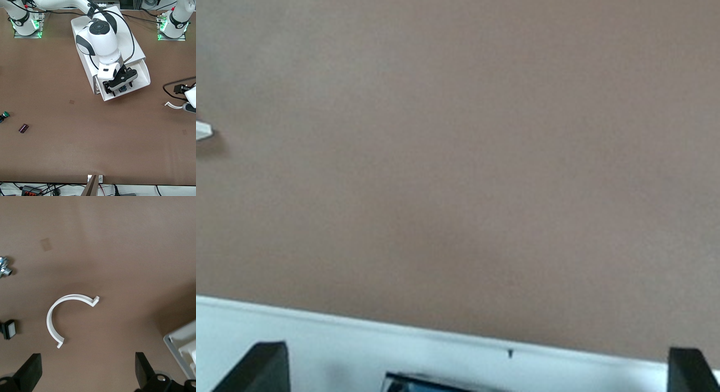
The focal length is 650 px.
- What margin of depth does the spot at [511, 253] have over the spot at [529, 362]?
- 22.3 centimeters
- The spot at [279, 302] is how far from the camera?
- 44.4 centimeters
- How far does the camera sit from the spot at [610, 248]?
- 39.4 centimeters
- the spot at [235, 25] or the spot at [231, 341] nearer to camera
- The spot at [231, 341]
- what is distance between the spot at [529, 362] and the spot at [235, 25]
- 40.1 centimeters
